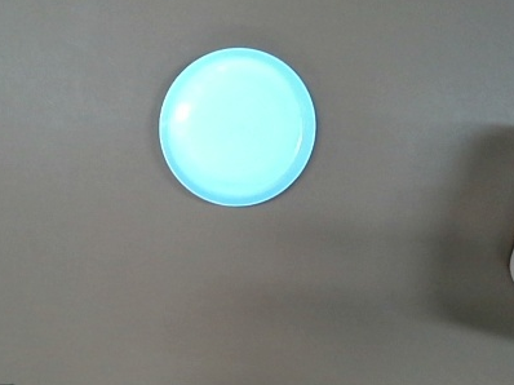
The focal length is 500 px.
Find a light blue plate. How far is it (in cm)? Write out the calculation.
Position in the image: (238, 110)
Edges: (236, 48), (236, 206)
Size in pixels = 206 - 48 = 158 px
Physical size ~ 18.6 cm
Distance from the camera = focal length * physical size / size in pixels = 500 * 18.6 / 158 = 58.9 cm
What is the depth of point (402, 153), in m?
0.610
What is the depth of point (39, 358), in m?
0.667
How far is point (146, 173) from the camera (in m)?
0.626
